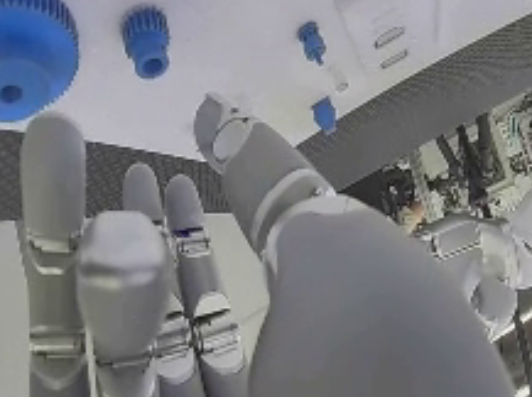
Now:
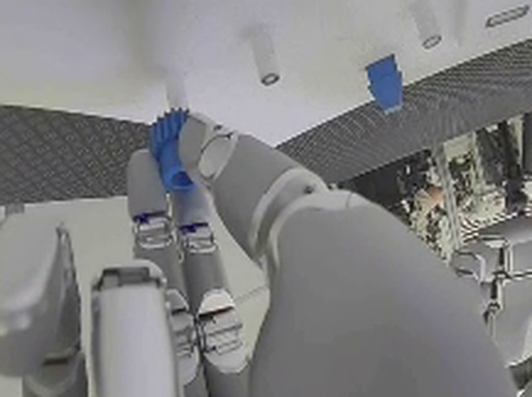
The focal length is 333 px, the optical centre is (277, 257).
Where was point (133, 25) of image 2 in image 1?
[174, 102]
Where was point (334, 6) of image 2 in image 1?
[280, 79]
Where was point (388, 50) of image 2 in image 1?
[323, 94]
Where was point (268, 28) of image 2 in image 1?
[244, 96]
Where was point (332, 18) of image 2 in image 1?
[280, 85]
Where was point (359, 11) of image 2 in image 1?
[295, 78]
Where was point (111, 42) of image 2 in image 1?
[162, 111]
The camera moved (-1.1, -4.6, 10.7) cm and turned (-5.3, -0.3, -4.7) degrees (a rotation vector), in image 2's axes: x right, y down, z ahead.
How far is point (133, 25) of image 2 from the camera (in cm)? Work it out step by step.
In image 1: (174, 102)
Lens distortion: too large to triangulate
Depth ≈ 10.2 cm
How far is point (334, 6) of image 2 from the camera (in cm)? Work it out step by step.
In image 1: (280, 79)
Lens distortion: too large to triangulate
Depth ≈ 12.7 cm
